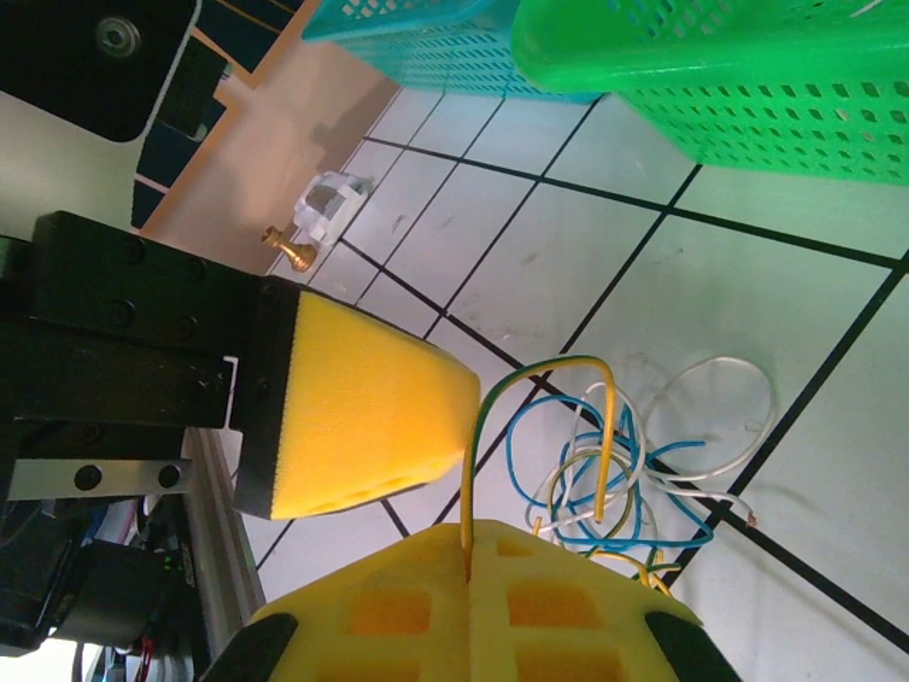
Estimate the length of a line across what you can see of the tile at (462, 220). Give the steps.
Physical size: about 9.3 cm
Endpoints: (415, 286), (497, 173)
Apparent size = sqrt((497 - 415)^2 + (286 - 173)^2) = 140 px
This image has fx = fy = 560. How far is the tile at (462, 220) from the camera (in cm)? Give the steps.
Depth = focal length * physical size / apparent size = 560 * 9.3 / 140 = 37.2 cm
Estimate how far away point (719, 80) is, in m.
0.146
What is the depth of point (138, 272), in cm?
12.9
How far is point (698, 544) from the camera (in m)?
0.184
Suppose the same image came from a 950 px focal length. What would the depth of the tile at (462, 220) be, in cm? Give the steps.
Depth = focal length * physical size / apparent size = 950 * 9.3 / 140 = 63.1 cm
